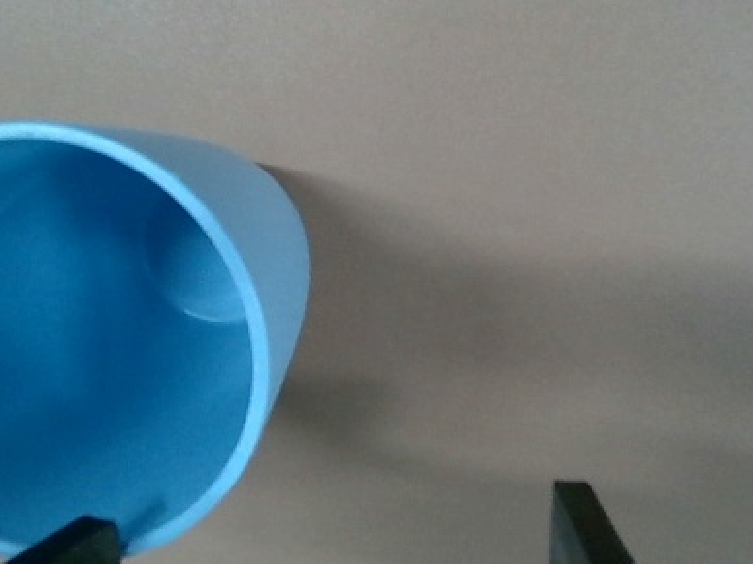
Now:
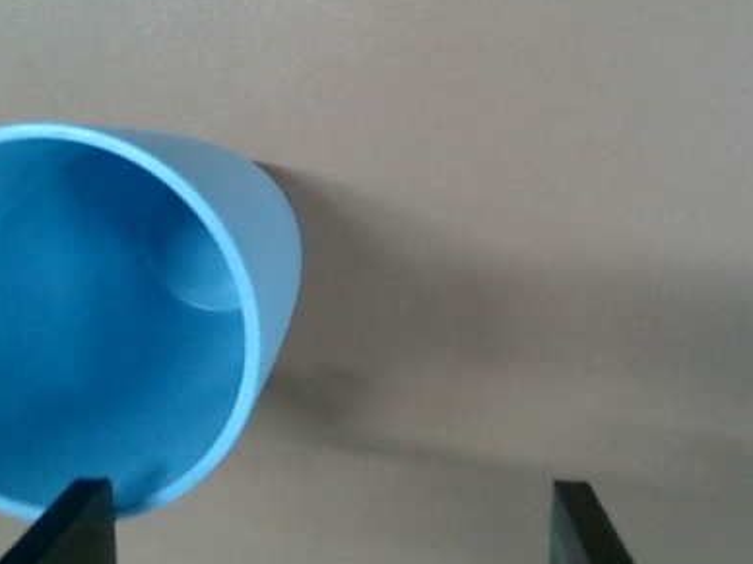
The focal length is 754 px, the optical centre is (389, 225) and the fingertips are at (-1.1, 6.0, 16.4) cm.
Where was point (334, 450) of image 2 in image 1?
[341, 465]
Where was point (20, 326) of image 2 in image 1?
[5, 342]
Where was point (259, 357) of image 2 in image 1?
[268, 376]
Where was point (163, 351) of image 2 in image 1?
[161, 362]
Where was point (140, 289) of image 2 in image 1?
[139, 300]
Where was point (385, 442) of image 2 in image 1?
[393, 455]
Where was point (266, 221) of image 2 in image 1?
[272, 228]
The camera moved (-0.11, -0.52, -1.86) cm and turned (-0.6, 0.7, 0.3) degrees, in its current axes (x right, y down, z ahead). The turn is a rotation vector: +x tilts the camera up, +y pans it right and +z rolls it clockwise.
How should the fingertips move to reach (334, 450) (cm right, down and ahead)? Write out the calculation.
In image 1: (341, 465)
Lens distortion: small
Without the rotation = (341, 465) rotated by (0.6, -0.7, -0.3) degrees = (333, 457)
Disparity in y = 457 - 450 = 7 px, too small to triangulate
Estimated depth: about 25.4 cm
Right of the camera = (x - centre x) * depth / focal length = (334 - 389) * 25.4 / 754 = -1.9 cm
Down from the camera = (y - centre y) * depth / focal length = (450 - 225) * 25.4 / 754 = 7.6 cm
Offset = (right, down, depth) - fingertips = (-1.9, 7.6, 25.4) - (-1.1, 6.0, 16.4) = (-0.8, 1.6, 9.0) cm
Between the fingers? no
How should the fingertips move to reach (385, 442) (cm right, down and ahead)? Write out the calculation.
In image 1: (393, 455)
Lens distortion: small
Without the rotation = (393, 455) rotated by (0.6, -0.7, -0.3) degrees = (385, 446)
Disparity in y = 446 - 442 = 4 px, too small to triangulate
Estimated depth: about 25.3 cm
Right of the camera = (x - centre x) * depth / focal length = (385 - 389) * 25.3 / 754 = -0.1 cm
Down from the camera = (y - centre y) * depth / focal length = (442 - 225) * 25.3 / 754 = 7.3 cm
Offset = (right, down, depth) - fingertips = (-0.1, 7.3, 25.3) - (-1.1, 6.0, 16.4) = (1.0, 1.3, 8.9) cm
Between the fingers? no
